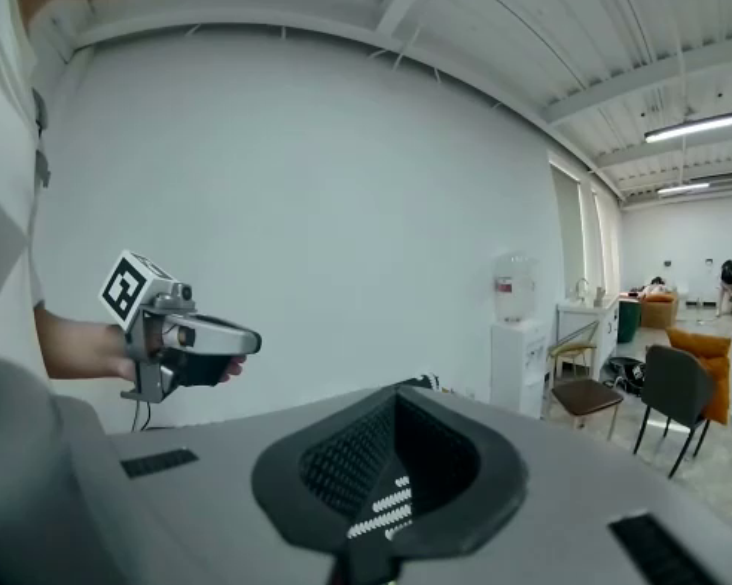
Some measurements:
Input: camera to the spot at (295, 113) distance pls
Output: 958 millimetres
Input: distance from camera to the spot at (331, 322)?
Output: 1076 millimetres
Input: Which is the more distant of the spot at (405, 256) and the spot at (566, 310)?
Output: The spot at (566, 310)
